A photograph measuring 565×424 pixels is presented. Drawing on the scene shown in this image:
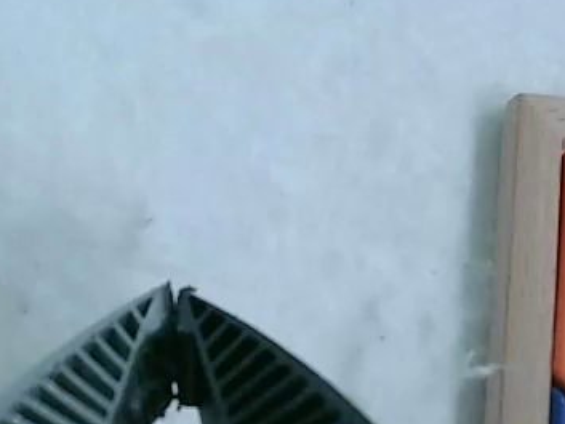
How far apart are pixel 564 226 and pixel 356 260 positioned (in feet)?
0.146

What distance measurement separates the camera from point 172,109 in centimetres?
16.4

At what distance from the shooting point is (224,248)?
0.159 m

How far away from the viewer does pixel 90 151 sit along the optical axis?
0.160 meters

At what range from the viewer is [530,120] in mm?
165

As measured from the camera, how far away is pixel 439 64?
0.565 ft

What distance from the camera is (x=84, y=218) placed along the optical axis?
6.19 inches

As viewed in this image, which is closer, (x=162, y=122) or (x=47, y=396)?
(x=47, y=396)

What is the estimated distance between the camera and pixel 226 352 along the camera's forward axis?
0.361 feet

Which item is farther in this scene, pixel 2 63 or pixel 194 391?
pixel 2 63

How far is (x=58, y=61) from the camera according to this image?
6.43 inches

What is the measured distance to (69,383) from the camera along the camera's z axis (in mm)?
101

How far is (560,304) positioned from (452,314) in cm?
2.2

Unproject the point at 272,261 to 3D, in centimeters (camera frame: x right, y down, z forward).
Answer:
(-0.2, 1.1, 16.0)

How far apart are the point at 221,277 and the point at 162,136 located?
0.114ft

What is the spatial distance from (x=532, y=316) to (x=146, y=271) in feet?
0.269

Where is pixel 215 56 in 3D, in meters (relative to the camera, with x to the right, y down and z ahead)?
(-0.016, -0.036, 0.167)

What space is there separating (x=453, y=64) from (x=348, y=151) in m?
0.033

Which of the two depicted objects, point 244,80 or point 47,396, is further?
point 244,80

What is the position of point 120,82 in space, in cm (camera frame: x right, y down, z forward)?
(-3.7, -3.0, 16.4)
